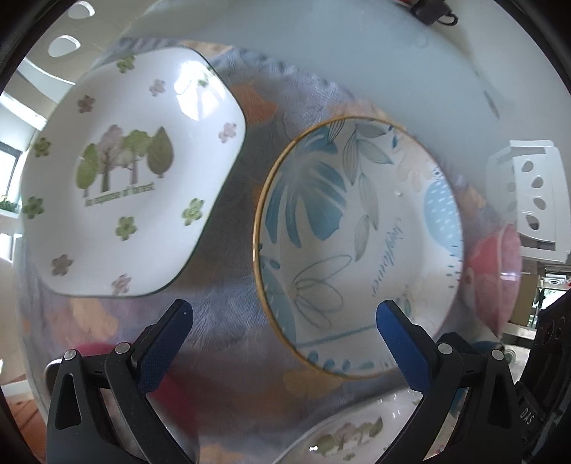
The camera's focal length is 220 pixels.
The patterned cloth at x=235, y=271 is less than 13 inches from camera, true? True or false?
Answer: true
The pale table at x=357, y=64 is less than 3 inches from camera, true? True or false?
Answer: false
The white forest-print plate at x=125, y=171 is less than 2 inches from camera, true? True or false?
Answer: false
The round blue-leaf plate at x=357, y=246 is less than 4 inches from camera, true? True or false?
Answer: false
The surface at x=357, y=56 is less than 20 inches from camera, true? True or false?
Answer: true
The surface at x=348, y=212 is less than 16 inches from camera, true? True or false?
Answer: true
